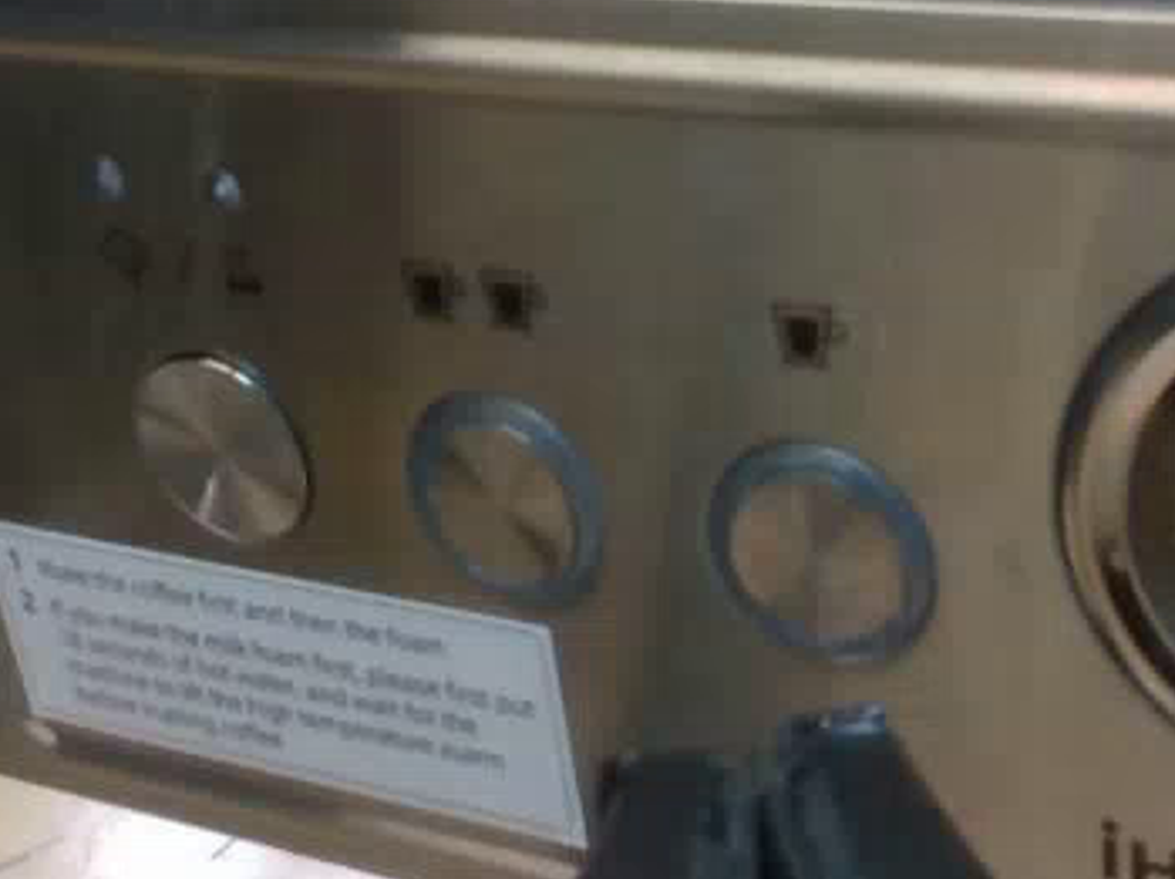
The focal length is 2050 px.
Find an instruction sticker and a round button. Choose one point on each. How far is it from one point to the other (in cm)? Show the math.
Instruction sticker: pixel (368, 695), depth ~ 19.6 cm
Round button: pixel (220, 442), depth ~ 19.0 cm
Difference in the image plane ~ 2.7 cm
Depth difference = 19.6 - 19.0 = 0.6 cm
Distance = sqrt(difference in the image plane**2 + depth difference**2) = sqrt(2.7**2 + 0.6**2) = 2.8 cm
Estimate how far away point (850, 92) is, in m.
0.15
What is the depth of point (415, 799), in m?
0.20
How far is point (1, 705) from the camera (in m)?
0.22
